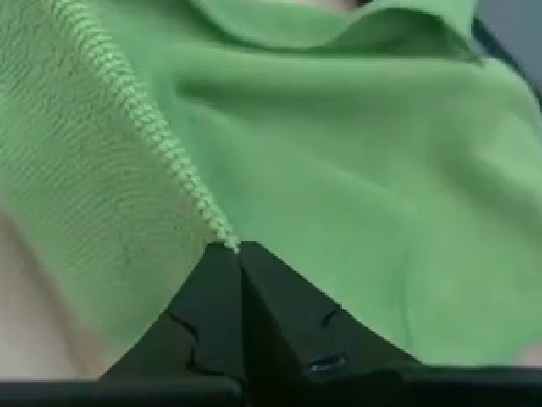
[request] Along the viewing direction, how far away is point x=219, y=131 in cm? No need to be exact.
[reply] approximately 25 cm
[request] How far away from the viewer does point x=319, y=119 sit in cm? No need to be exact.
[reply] approximately 28 cm
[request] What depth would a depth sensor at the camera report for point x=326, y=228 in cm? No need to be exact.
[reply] approximately 26 cm
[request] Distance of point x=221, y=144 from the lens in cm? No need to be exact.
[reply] approximately 25 cm
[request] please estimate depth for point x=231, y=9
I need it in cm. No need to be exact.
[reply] approximately 27 cm
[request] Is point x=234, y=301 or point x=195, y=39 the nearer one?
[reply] point x=234, y=301
